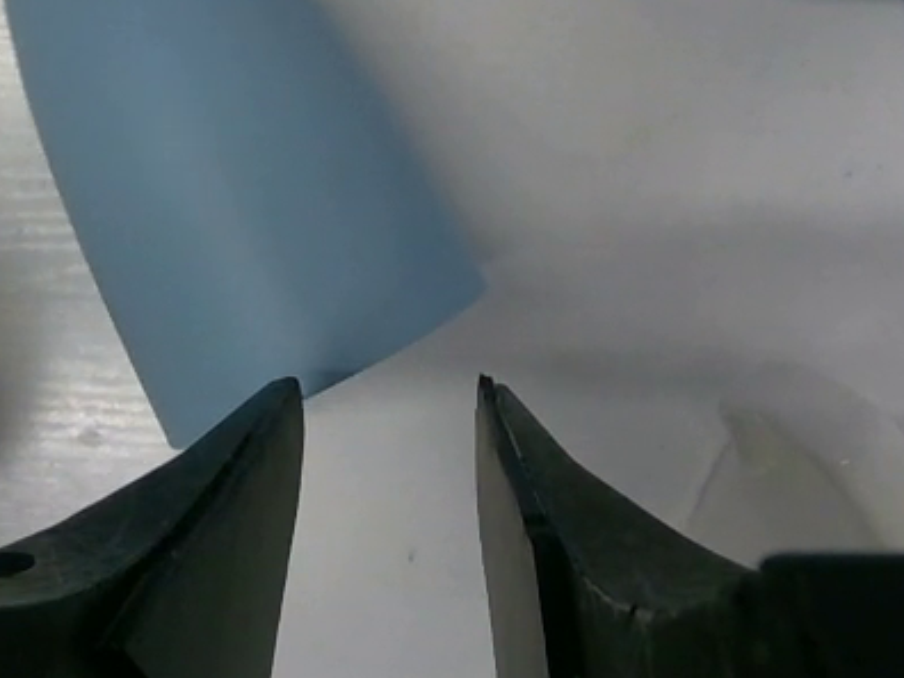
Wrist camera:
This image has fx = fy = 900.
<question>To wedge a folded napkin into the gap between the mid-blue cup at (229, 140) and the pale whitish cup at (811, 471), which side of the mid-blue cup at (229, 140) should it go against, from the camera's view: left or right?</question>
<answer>right</answer>
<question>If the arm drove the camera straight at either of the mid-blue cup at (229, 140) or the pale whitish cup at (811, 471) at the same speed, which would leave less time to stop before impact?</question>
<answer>the mid-blue cup</answer>
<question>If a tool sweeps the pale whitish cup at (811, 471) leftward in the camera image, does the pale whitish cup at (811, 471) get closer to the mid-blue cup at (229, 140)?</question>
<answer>yes</answer>
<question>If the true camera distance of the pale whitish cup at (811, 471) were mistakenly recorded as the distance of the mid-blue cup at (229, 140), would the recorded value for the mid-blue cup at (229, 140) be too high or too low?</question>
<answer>too high</answer>
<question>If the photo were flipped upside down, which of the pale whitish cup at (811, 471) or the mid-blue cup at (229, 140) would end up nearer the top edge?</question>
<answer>the pale whitish cup</answer>
